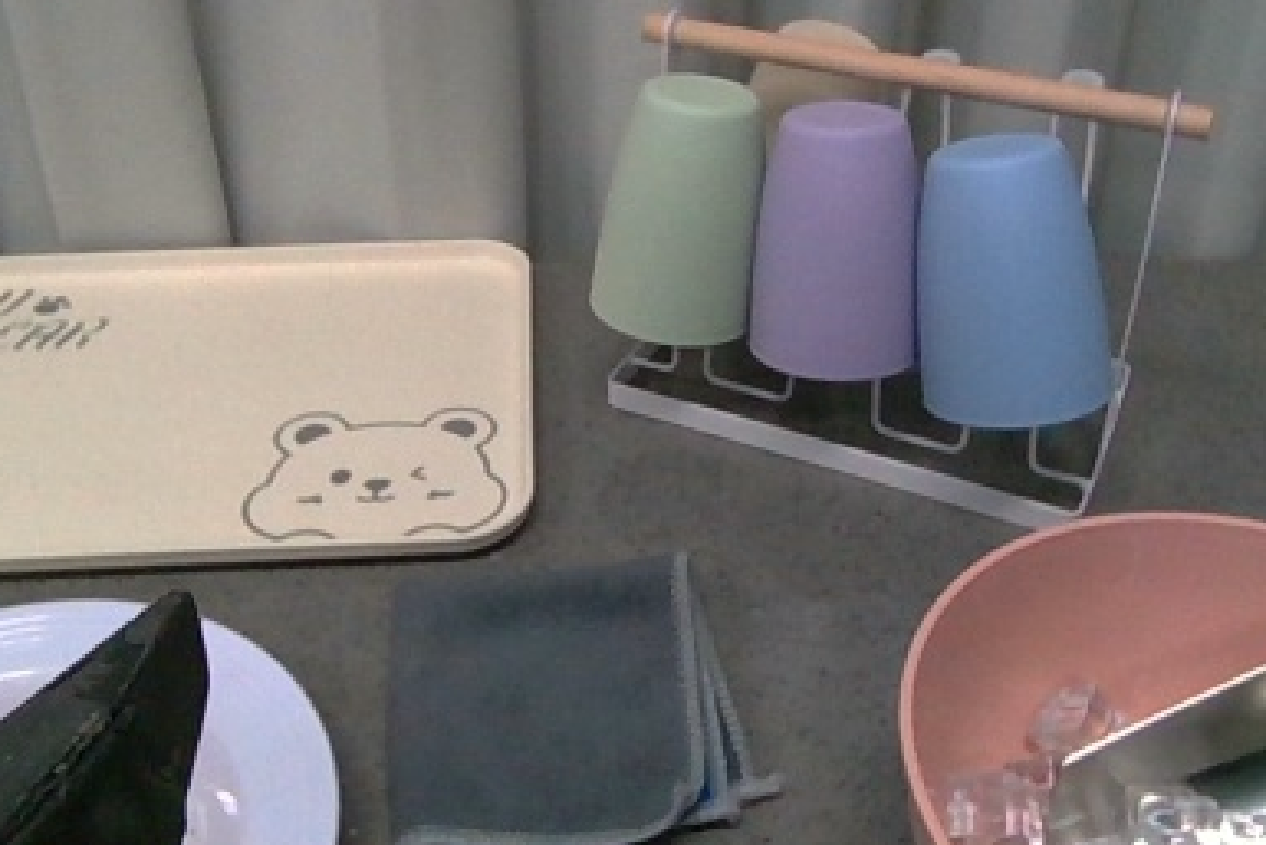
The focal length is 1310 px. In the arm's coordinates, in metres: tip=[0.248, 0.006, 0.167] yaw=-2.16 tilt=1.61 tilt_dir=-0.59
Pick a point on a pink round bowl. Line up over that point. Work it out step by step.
Pink round bowl: at (1004, 662)
Spot straight below the gripper: below the image
Error right in the image ≈ 0.112 m
Error up in the image ≈ 0.239 m
Image right, in the arm's axes = (cos(yaw), sin(yaw)) = (cos(-2.16), sin(-2.16)) = (-0.556, -0.831)
Image up, in the arm's axes = (-sin(yaw), cos(yaw)) = (0.831, -0.556)
Move = error right × image right + error up × image up = 0.112 × (-0.556, -0.831) + 0.239 × (0.831, -0.556) = (0.136, -0.226) m
Goal = tip + move = (0.248, 0.006) + (0.136, -0.226) = (0.384, -0.220) m
Distance to move = √(0.136² + (-0.226)²) = 0.264 m
Lined up before moving (within 0.02 m)? 0.264 ≥ 0.02, so no
